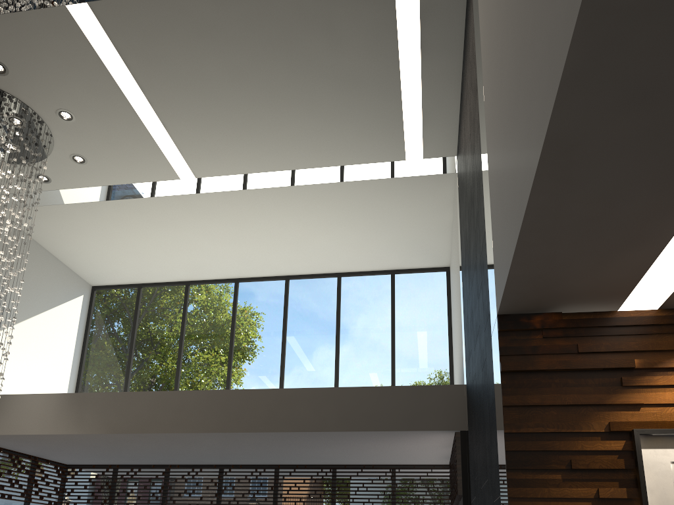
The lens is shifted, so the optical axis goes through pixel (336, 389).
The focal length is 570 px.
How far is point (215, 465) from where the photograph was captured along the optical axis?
28.1 feet

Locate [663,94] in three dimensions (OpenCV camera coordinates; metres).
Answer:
(0.93, -0.84, 1.61)

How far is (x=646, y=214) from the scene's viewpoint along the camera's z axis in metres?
2.17

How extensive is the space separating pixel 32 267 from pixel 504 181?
25.8 feet

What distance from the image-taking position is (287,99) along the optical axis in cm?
574

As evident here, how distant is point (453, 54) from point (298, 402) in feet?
12.1

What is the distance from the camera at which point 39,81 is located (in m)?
5.59

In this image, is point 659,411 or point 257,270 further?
point 257,270

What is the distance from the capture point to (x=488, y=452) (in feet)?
12.2

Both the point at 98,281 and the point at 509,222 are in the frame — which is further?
the point at 98,281

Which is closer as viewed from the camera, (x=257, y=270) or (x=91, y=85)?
(x=91, y=85)

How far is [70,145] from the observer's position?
647 cm

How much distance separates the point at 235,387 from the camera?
8.96 meters

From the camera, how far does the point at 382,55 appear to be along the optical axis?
5208 mm

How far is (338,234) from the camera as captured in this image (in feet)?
26.6

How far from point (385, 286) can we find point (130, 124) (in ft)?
14.3

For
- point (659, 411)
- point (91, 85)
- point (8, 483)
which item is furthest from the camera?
point (8, 483)

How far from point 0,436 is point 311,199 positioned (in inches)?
190

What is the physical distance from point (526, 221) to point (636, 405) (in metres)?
1.22

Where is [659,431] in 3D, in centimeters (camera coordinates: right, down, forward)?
(155, 21, 274)

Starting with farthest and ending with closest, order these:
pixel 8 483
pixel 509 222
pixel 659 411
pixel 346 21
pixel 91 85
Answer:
pixel 8 483, pixel 91 85, pixel 346 21, pixel 659 411, pixel 509 222

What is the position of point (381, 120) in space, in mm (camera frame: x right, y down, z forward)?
(469, -2830, 5985)

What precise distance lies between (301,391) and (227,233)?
3.18m
